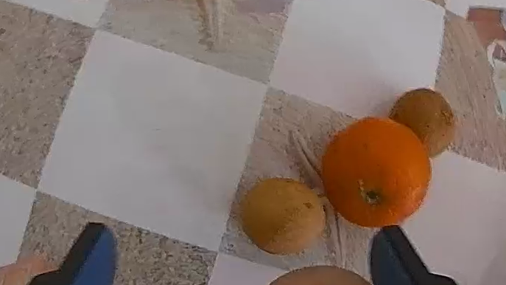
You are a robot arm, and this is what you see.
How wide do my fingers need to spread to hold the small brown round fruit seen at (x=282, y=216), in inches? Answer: Something like 1.0 inches.
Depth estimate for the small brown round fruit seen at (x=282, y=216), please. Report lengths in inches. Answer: About 5.3 inches.
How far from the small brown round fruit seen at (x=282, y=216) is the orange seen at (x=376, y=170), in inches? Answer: roughly 1.3 inches
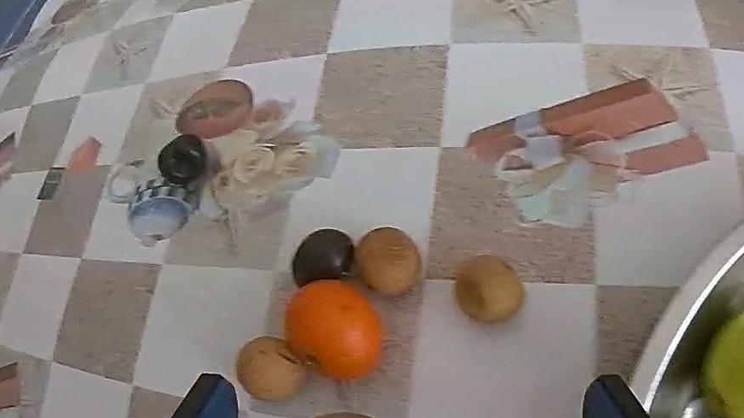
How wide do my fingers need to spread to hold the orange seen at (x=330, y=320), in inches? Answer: Something like 1.5 inches.
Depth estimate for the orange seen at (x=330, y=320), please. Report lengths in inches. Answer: About 6.9 inches.
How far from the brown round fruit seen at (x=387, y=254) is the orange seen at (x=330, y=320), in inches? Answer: roughly 1.3 inches
